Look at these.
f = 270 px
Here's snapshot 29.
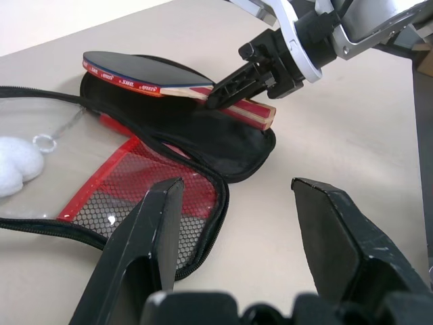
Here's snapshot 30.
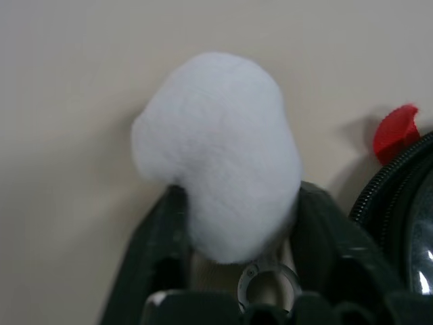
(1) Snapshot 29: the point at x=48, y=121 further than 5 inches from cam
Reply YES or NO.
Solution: YES.
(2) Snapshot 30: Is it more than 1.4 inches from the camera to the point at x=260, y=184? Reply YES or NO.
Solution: YES.
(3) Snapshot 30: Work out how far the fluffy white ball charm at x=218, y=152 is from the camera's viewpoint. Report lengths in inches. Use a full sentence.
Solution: As far as I can tell, the fluffy white ball charm at x=218, y=152 is 2.9 inches from the camera.
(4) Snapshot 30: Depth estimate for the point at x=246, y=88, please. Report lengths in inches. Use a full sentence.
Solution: The z-distance from the camera to the point at x=246, y=88 is 3.0 inches.
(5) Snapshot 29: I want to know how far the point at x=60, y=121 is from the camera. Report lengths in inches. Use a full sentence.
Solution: The point at x=60, y=121 has a depth from the camera of 11.4 inches.
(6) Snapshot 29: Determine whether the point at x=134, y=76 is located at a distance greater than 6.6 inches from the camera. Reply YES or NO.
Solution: YES.
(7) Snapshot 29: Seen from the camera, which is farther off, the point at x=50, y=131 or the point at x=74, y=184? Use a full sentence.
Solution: Between the point at x=50, y=131 and the point at x=74, y=184, the greater distance from the camera belongs to the point at x=50, y=131.
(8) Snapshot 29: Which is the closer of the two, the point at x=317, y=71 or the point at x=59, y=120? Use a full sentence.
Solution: Depth-wise, of the point at x=317, y=71 and the point at x=59, y=120, the nearer is the point at x=317, y=71.
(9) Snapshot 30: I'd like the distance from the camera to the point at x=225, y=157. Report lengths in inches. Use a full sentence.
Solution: The z-distance from the camera to the point at x=225, y=157 is 2.9 inches.
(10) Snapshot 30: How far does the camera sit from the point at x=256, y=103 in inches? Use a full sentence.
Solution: From where the picture was taken, the point at x=256, y=103 is about 3.0 inches away.
